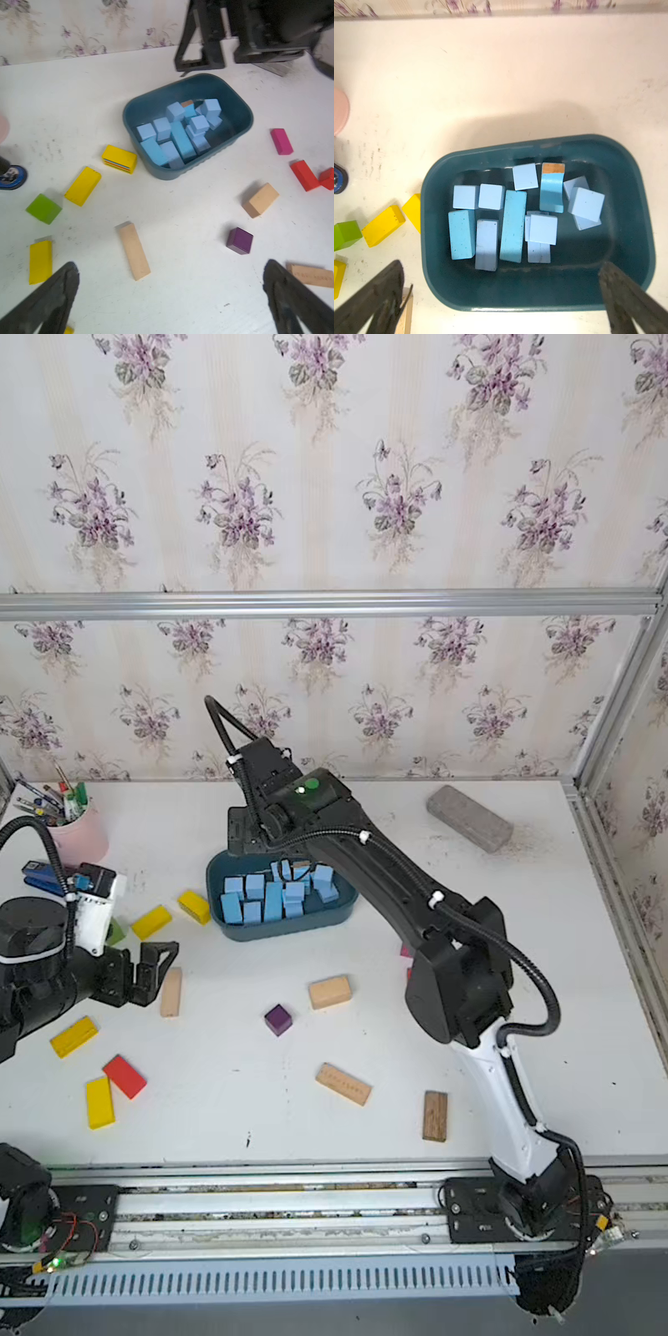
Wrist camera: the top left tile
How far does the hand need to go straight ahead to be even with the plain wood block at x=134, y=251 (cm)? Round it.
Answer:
14 cm
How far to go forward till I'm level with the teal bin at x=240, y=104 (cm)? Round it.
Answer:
35 cm
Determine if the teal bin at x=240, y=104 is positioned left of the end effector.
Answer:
No
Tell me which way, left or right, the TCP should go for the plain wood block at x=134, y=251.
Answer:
Left
